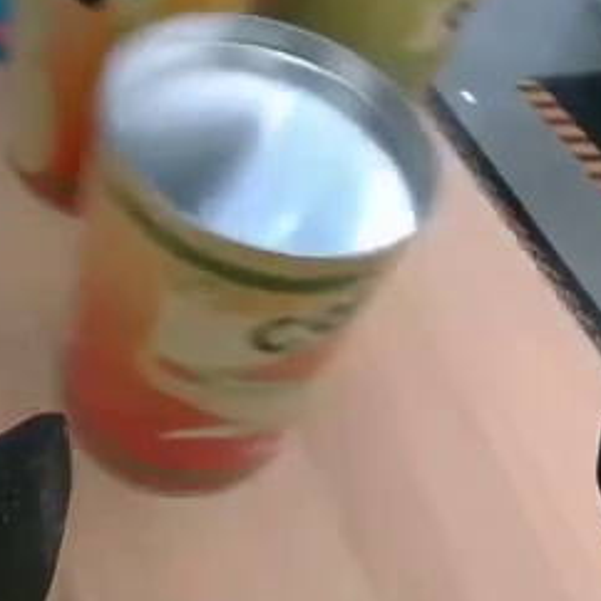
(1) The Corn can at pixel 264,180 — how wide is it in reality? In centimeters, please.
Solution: About 6.4 cm, judging by the image.
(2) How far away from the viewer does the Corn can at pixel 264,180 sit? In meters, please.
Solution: Estimated at 0.160 m.
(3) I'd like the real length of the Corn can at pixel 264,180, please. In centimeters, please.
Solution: Best guess, 11.7 cm.
